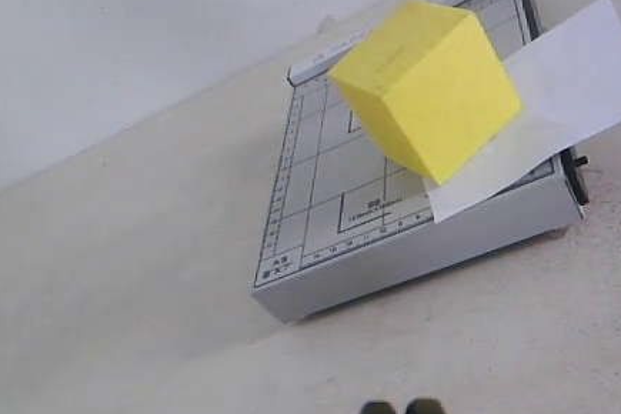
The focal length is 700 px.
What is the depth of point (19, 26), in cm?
66.2
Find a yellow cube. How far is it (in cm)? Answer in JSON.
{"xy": [427, 86], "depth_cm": 33.1}
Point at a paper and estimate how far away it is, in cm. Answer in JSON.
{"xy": [580, 77], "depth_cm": 35.1}
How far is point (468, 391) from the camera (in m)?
0.32
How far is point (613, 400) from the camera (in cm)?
28.1
